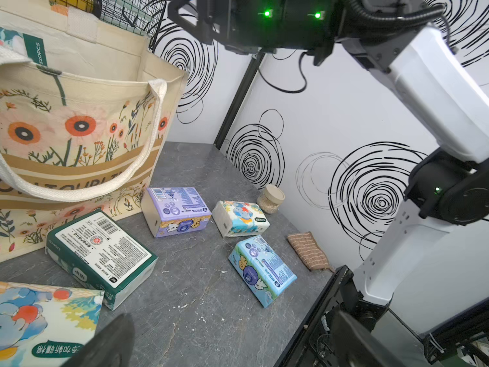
In the camera's view, shifting the gripper which way, left or right, would narrow the sideways gap to the purple pack?
Answer:
Left.
If the gripper must move toward the purple pack, should it shift left or right in the camera image?
Answer:
Left.
